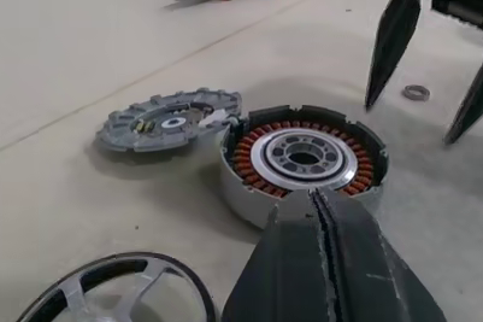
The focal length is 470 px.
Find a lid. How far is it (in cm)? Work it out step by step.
Pixel: (164, 123)
Endpoints: (98, 133), (239, 109)
Size in the image = √((239 - 98)² + (133 - 109)²) = 143 px
Real size ≈ 8.6 cm
Distance from the camera = focal length · real size / size in the image = 470 · 8.6 / 143 = 28.3 cm
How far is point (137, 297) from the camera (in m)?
0.169
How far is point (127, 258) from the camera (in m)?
0.179
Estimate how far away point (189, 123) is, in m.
0.286
